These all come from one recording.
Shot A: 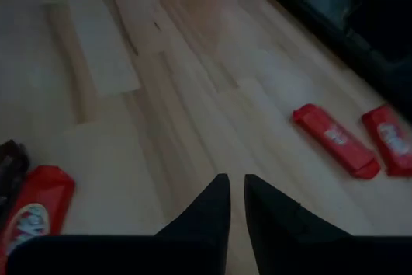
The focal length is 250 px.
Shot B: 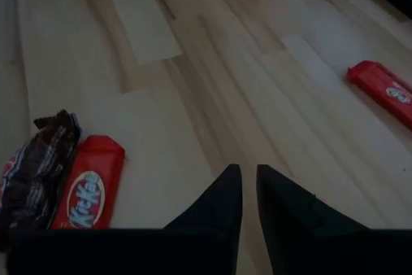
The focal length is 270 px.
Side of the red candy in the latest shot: left.
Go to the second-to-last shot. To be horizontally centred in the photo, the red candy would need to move right.
